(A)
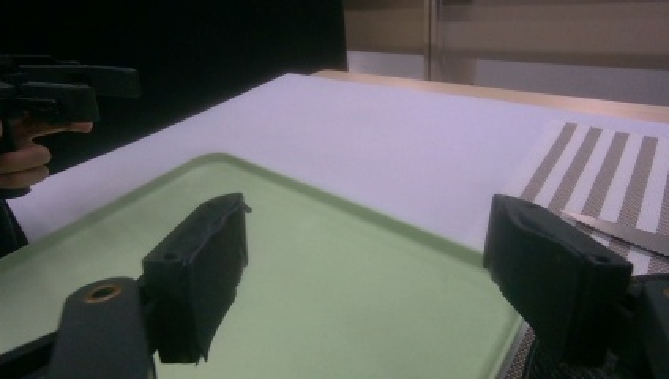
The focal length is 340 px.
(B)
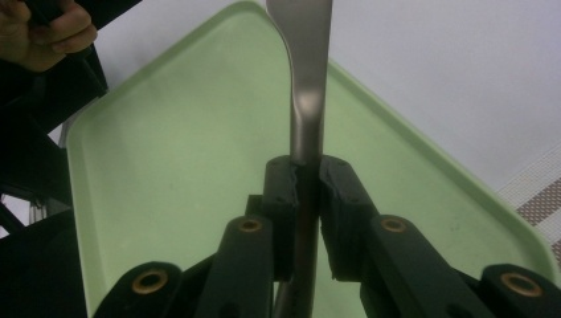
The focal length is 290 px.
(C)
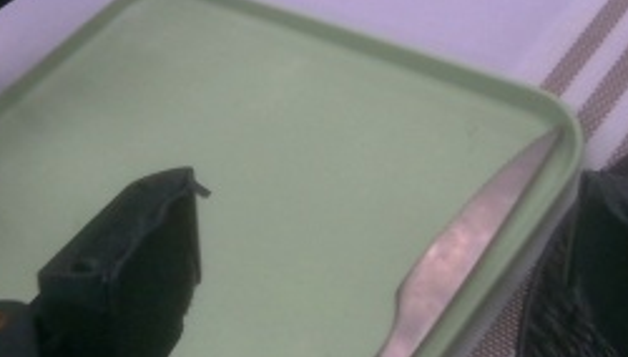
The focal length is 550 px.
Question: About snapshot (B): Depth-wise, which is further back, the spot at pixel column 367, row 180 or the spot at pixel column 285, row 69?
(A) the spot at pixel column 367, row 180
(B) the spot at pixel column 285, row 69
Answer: (B)

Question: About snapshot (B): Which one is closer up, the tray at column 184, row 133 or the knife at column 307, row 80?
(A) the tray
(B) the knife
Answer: (B)

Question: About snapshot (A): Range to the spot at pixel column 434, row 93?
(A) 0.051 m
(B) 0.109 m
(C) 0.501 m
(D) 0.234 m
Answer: (C)

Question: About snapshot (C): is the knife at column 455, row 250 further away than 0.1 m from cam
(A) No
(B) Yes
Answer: (B)

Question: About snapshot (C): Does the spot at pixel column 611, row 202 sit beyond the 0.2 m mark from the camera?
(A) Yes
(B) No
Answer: (B)

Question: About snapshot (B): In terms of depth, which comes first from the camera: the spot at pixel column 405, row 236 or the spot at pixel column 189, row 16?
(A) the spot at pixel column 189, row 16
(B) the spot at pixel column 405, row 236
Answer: (B)

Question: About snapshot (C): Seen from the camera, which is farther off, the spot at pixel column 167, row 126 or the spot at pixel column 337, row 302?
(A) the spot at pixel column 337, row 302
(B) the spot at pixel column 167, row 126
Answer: (B)

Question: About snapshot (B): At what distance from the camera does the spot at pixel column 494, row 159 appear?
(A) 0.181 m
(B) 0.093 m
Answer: (A)

